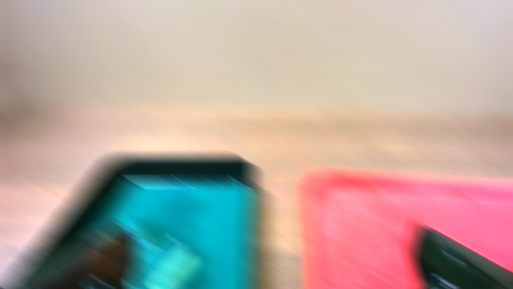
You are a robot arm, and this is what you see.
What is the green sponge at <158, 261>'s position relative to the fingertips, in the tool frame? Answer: 9.9 cm to the left / 12.4 cm down / 9.7 cm forward
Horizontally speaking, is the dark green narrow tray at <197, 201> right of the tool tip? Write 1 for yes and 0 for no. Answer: 0
